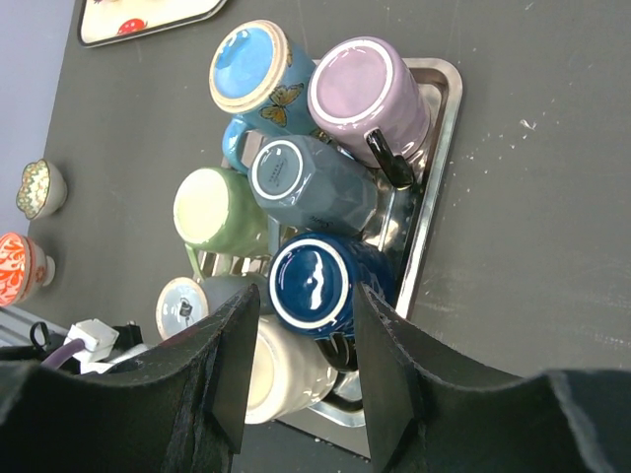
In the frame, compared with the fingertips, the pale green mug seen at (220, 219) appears higher.
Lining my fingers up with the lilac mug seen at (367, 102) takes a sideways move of 4.4 centimeters right.
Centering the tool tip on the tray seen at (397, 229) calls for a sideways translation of 8.1 centimeters right.
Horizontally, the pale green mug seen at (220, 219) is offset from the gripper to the left.
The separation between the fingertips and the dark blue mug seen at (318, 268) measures 15.1 centimeters.
